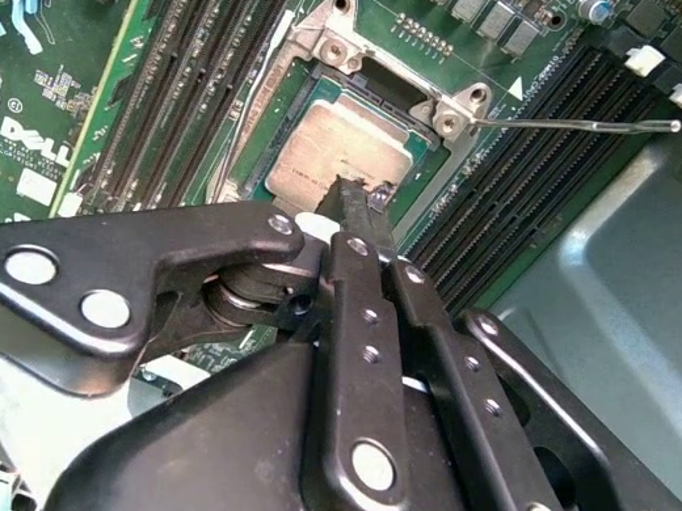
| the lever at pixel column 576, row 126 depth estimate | 139 mm |
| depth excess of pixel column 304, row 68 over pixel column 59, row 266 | 105 mm |
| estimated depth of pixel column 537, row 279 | 213 mm |
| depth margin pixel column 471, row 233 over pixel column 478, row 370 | 111 mm |
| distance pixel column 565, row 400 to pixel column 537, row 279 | 113 mm |
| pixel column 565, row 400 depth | 107 mm |
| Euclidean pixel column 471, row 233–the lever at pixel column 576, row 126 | 72 mm |
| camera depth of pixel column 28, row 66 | 170 mm |
